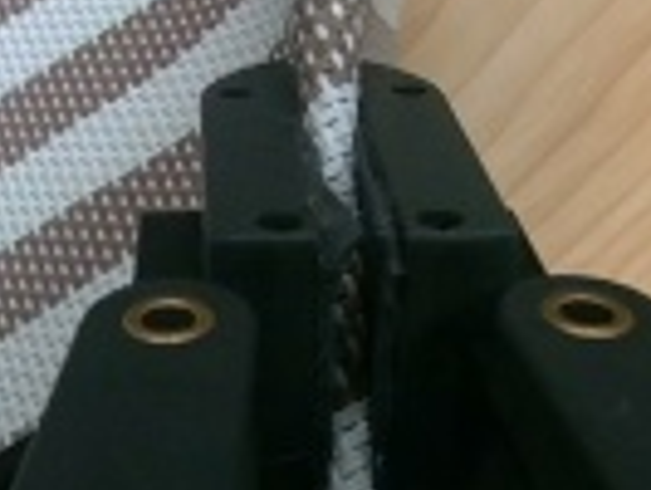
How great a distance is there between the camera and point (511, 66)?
202 millimetres

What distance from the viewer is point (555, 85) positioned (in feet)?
0.660

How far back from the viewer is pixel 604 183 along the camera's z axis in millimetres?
194

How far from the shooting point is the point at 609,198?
0.193 metres
